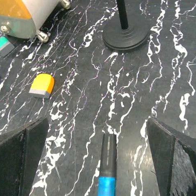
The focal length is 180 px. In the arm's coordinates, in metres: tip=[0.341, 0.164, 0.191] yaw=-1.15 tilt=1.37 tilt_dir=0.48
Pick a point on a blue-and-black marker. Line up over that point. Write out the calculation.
Blue-and-black marker: pixel (107, 163)
Where the gripper would land: (127, 157)
Offset right in the picture: about -0.031 m
Offset up in the picture: about -0.010 m
Picture right, in the arm's axes = (cos(yaw), sin(yaw)) = (cos(-1.15), sin(-1.15)) = (0.408, -0.913)
Picture up, in the arm's axes = (-sin(yaw), cos(yaw)) = (0.913, 0.408)
Move = offset right * picture right + offset up * picture up = -0.031 * (0.408, -0.913) + (-0.010) * (0.913, 0.408) = (-0.022, 0.024) m
Goal = tip + move = (0.341, 0.164) + (-0.022, 0.024) = (0.319, 0.188) m
Distance to move = sqrt((-0.022)^2 + 0.024^2) = 0.033 m
Lined up before moving (within 0.02 m)? 0.033 >= 0.02, so no
